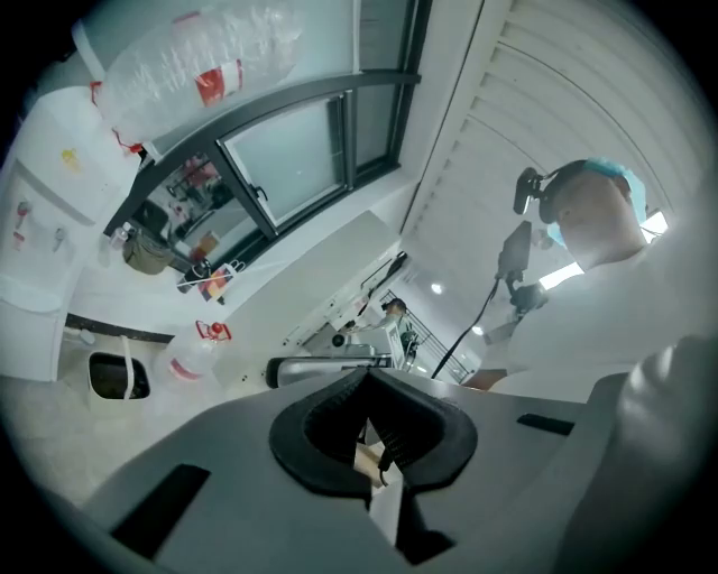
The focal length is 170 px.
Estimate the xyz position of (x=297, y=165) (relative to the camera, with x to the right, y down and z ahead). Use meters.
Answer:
(-0.471, -0.884, 1.035)

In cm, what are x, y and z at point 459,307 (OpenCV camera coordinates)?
(201.9, 44.1, 326.0)

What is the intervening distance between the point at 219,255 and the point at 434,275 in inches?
132.35

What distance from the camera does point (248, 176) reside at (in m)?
0.82

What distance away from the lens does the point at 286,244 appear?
4.423ft

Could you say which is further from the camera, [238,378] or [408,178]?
[408,178]

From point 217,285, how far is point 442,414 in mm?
1416

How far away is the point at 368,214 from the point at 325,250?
0.53 metres

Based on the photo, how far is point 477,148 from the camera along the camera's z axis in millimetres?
1181

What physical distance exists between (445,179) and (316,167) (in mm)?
1503

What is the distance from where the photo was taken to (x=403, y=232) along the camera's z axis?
2.80m

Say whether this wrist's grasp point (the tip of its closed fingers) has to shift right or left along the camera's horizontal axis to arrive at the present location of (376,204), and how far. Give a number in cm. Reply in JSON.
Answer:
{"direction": "right", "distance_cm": 12.4}

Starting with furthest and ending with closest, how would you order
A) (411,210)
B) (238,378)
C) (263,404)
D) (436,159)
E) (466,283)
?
1. (466,283)
2. (411,210)
3. (436,159)
4. (238,378)
5. (263,404)

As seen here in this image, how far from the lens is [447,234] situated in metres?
2.32

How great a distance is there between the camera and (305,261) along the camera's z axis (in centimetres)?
131.0

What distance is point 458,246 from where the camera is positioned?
227.9 centimetres

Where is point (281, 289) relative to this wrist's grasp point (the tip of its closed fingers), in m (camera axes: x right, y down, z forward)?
(-0.636, -0.030, 1.120)

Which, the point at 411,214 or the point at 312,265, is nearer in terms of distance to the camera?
the point at 312,265

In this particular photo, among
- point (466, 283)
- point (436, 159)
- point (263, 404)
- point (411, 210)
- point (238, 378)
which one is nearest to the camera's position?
point (263, 404)

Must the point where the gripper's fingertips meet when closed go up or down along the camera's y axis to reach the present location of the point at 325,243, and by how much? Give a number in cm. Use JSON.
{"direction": "up", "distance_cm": 41.1}

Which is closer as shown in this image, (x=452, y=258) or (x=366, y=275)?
(x=366, y=275)

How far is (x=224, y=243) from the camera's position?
1231 millimetres

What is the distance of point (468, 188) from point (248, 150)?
2.06m

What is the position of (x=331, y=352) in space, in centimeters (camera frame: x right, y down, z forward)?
(-4.3, 9.1, 22.3)

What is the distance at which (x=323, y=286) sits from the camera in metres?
1.25

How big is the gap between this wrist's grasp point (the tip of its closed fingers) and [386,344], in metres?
0.09

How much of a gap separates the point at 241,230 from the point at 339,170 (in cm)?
101.6
